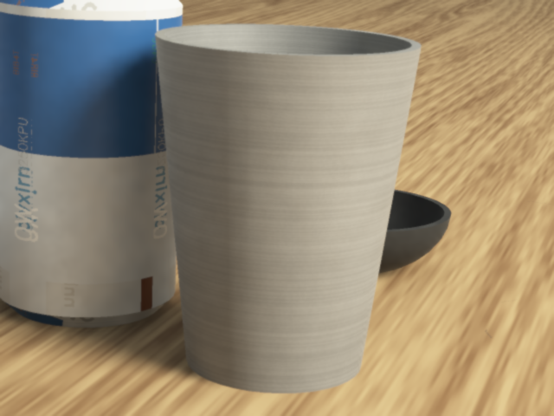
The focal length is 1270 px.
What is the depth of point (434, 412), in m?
0.399
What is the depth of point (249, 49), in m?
0.449
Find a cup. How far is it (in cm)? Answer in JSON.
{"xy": [280, 193], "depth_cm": 38.5}
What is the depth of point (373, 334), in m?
0.469
